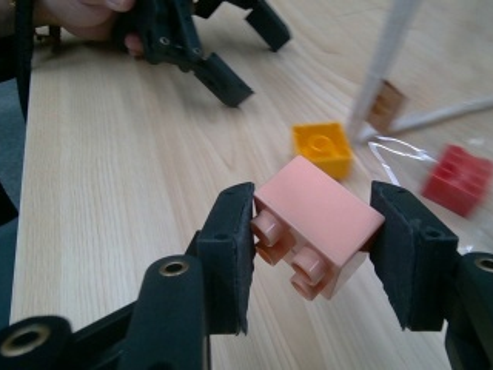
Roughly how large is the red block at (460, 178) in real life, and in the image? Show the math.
True size ≈ 3.4 cm
Opposite edges: (447, 206), (472, 155)
Size in pixels = √((472 - 447)² + (206 - 155)²) = 57 px
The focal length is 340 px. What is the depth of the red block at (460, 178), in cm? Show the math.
Depth = focal length × true size / size in pixels = 340 × 3.4 / 57 = 20.3 cm
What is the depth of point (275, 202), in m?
0.086
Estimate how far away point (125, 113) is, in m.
0.250
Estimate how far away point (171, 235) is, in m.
0.187
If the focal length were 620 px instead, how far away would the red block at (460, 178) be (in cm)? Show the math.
Depth = focal length × true size / size in pixels = 620 × 3.4 / 57 = 37.0 cm
